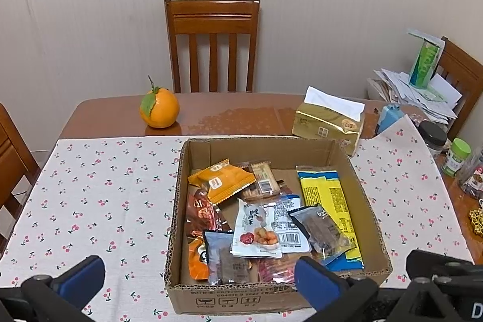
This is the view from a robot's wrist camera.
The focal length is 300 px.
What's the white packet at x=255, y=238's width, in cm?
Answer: 5.1
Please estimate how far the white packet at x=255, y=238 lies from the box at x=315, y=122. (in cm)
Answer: 28.7
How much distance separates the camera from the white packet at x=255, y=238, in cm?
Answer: 34.6
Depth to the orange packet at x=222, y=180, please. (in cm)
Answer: 39.9
